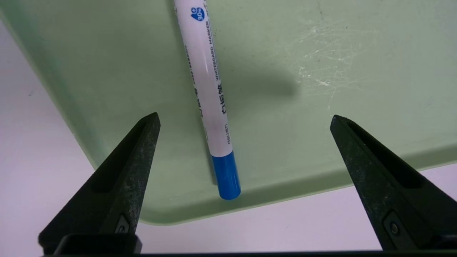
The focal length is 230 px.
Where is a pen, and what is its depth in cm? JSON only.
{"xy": [211, 89], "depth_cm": 13.1}
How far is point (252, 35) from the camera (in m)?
0.134
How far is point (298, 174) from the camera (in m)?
0.180
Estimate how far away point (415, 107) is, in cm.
16.1
